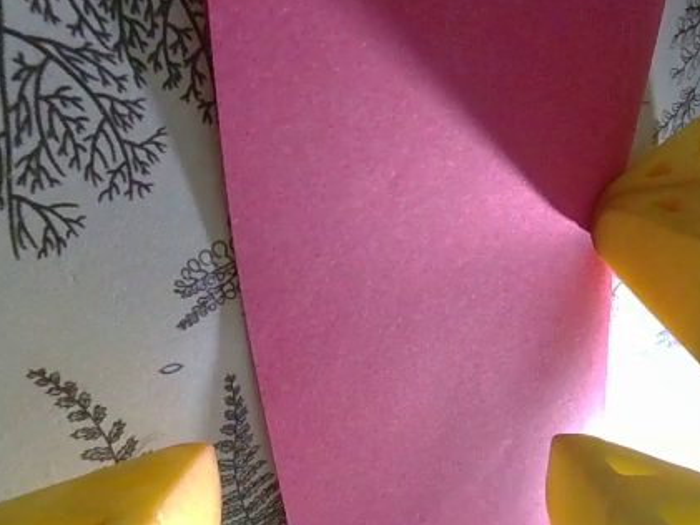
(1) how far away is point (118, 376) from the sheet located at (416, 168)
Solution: 5.6cm
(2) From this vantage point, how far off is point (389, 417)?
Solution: 12.8cm
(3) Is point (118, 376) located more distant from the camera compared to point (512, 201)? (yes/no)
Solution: no
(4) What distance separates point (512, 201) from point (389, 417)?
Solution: 4.9cm
